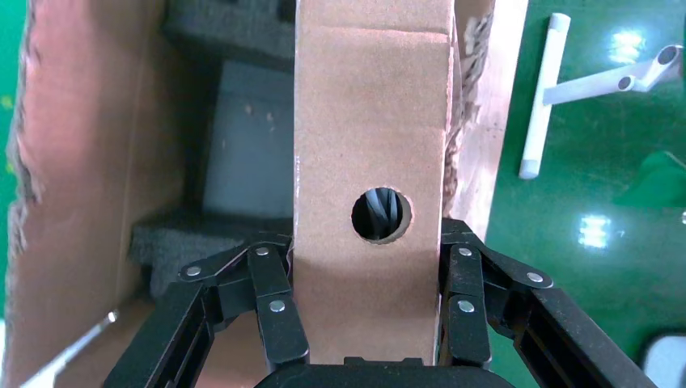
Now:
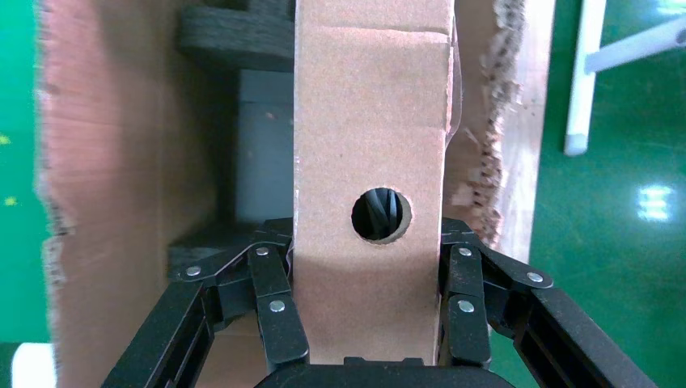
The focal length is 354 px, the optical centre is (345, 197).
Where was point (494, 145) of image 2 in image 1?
[453, 157]
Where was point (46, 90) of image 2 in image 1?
[31, 53]
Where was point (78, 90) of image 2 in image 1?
[61, 58]
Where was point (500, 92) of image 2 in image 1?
[462, 110]
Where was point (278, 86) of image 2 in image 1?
[259, 80]
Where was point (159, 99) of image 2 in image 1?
[139, 78]
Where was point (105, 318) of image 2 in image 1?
[61, 289]
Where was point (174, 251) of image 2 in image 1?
[138, 231]
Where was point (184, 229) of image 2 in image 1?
[150, 209]
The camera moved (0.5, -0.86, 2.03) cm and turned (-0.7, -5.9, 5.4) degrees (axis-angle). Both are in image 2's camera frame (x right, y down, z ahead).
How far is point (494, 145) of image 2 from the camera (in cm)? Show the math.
In image 1: (453, 157)
Lens distortion: small
With the camera's turn undone = (453, 157) rotated by (0.7, 5.9, -5.4) degrees = (490, 139)
Shift in y = 139 − 145 = -6 px, too small to triangulate
Depth by eye ≈ 25.9 cm
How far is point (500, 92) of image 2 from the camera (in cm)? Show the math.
In image 1: (462, 110)
Lens distortion: small
With the camera's turn undone = (462, 110) rotated by (0.7, 5.9, -5.4) degrees = (495, 89)
Shift in x = 495 − 500 = -5 px, too small to triangulate
Depth by eye ≈ 26.1 cm
